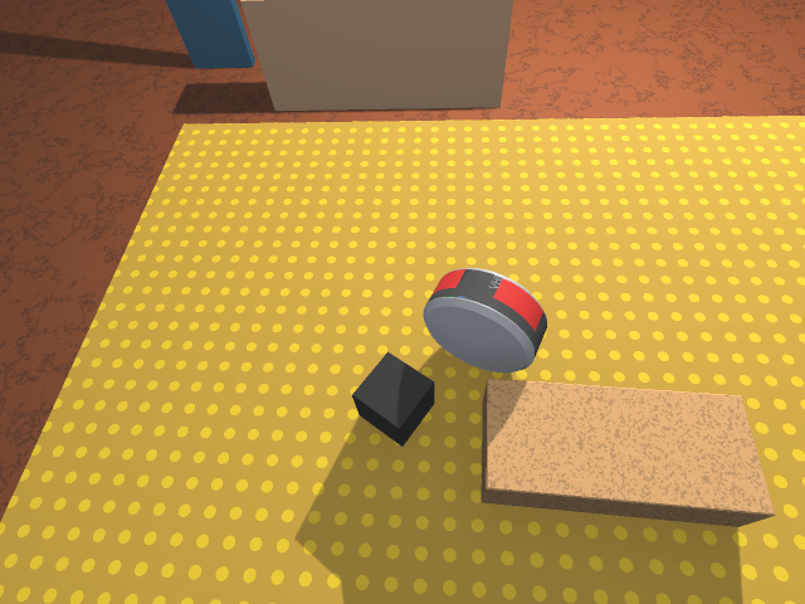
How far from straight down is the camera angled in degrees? 33°
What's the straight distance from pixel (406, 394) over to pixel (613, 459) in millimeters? 134 millimetres
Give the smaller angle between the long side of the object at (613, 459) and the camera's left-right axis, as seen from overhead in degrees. 6°
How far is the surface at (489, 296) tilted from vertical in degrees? 86°
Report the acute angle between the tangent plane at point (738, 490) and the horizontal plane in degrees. 0°
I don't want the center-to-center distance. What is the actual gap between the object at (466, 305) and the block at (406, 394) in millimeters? 35 millimetres
